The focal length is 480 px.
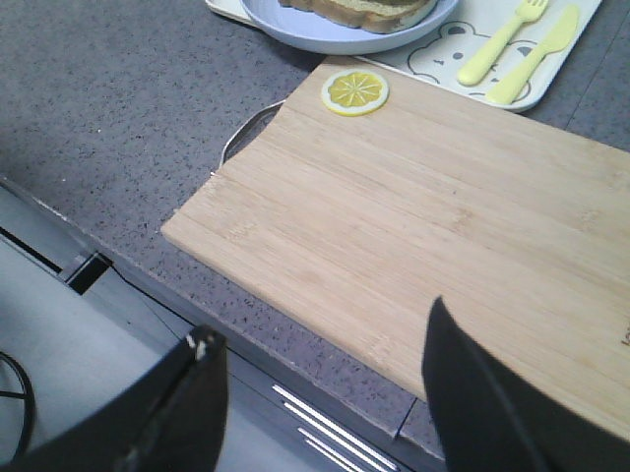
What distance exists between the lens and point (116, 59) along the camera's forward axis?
1.663 ft

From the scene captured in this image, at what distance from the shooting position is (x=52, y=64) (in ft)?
1.676

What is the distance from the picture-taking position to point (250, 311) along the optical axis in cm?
33.6

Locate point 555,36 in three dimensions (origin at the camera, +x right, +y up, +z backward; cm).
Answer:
(22.8, 17.6, -45.8)

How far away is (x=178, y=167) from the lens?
16.42 inches

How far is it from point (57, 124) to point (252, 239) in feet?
0.819

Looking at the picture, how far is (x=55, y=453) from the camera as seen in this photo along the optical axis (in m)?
0.066

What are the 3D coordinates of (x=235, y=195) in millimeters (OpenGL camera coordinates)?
(-59, 23, -375)

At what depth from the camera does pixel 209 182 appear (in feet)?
1.261

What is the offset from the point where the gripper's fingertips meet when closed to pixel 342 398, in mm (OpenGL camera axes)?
(16, -76, -184)

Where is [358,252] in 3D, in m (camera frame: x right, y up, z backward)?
(0.033, -0.019, -0.337)

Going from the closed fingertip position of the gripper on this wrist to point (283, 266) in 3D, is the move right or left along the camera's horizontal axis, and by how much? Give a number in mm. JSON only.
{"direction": "left", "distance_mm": 23}

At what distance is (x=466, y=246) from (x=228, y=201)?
0.177 m

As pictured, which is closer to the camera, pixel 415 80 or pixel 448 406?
pixel 448 406

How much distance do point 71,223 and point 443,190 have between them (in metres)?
0.298

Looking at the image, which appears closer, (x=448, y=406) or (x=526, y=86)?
(x=448, y=406)

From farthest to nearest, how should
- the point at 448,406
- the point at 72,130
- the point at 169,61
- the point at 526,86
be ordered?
1. the point at 169,61
2. the point at 72,130
3. the point at 526,86
4. the point at 448,406

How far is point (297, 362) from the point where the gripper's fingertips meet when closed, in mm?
206

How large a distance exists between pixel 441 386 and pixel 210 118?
1.280ft

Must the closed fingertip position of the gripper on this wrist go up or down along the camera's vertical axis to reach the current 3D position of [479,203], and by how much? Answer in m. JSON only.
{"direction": "up", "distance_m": 0.047}

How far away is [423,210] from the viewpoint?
1.151 ft

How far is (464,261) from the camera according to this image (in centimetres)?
32.5

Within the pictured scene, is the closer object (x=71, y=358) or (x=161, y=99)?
(x=161, y=99)

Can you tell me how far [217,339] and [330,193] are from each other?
0.269m

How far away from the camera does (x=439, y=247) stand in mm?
333

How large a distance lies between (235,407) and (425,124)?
90.9 centimetres

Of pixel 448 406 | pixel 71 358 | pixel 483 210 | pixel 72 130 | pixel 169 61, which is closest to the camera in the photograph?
pixel 448 406
